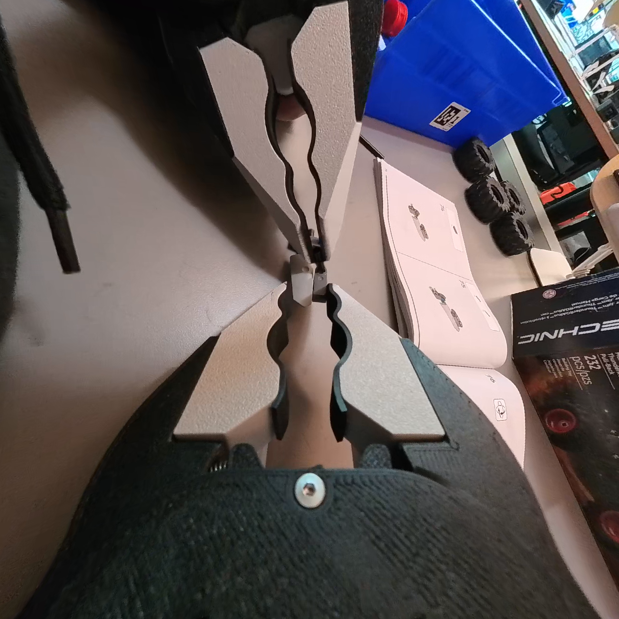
Measured in 3D, the distance from the dark lego box at (569,368) to the open instruction booklet at (435,268) is 15.2 cm.
The surface at (445,30) sits 20.0 cm from the camera.
The distance between the camera and the surface at (337,148) comes out to 11.9 cm.
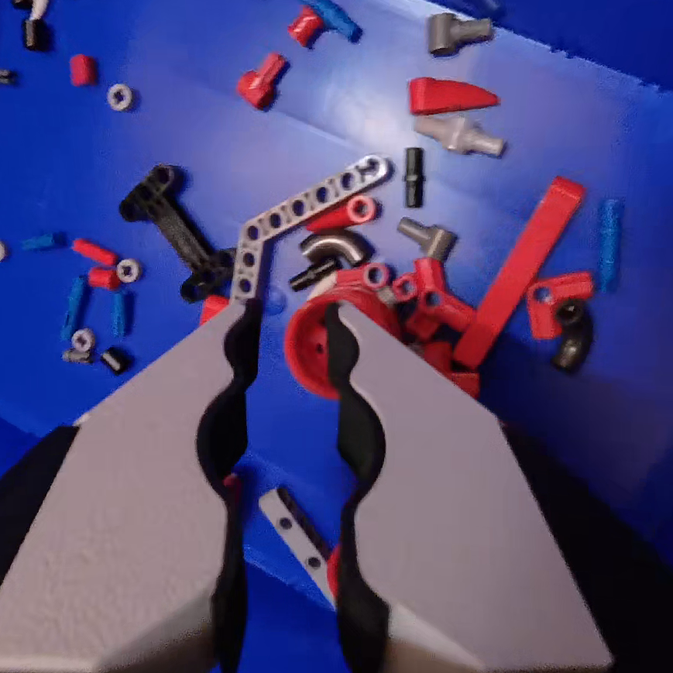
Measured in 3D, the distance from the long red beam at (526,266) to the grey bent beam at (300,206) is 6.6 cm.
The red wheel at (304,351) sits 18.1 cm from the camera.
The distance between the camera and the grey bent beam at (300,206) comes out to 18.7 cm.
